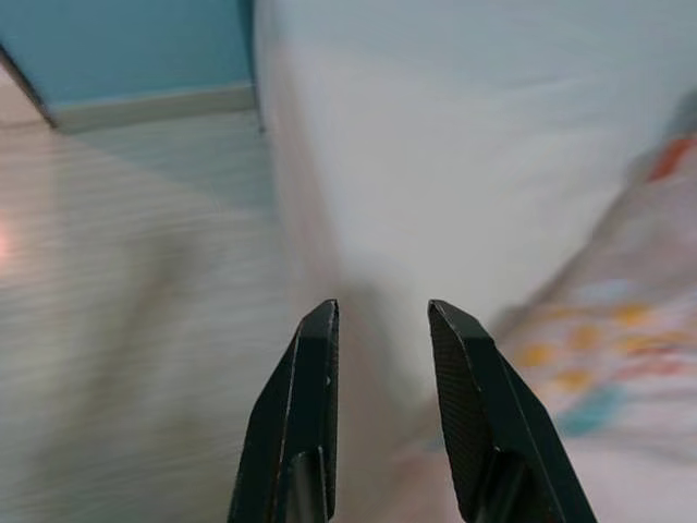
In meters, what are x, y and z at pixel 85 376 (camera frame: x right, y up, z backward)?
(-0.467, -0.209, -0.791)

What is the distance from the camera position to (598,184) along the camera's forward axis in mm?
377

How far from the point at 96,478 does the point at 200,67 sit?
797mm

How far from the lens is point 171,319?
2.658 ft

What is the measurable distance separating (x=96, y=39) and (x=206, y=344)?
0.593m

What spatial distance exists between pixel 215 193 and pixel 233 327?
289 mm

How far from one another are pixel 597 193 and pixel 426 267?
167 millimetres

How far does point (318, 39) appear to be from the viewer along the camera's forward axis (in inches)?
18.60

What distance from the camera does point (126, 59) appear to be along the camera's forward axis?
2.792ft

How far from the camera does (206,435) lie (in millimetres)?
776

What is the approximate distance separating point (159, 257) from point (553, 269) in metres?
0.728

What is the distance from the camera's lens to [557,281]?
33.0cm

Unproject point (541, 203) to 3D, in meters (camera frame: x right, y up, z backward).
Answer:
(0.161, 0.046, -0.367)

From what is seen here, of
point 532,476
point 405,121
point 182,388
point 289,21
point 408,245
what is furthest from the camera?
point 182,388

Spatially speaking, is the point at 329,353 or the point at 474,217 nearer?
the point at 329,353

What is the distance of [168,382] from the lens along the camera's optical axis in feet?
2.581

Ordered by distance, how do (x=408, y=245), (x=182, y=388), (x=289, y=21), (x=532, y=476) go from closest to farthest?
1. (x=532, y=476)
2. (x=408, y=245)
3. (x=289, y=21)
4. (x=182, y=388)

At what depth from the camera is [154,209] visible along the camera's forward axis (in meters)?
0.892

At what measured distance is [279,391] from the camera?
77 mm

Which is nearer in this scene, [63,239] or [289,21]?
[289,21]

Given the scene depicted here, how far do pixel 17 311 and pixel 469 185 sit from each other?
0.843m

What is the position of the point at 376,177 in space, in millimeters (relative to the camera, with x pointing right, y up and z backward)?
(25, 70, -381)

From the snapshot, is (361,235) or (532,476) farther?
(361,235)
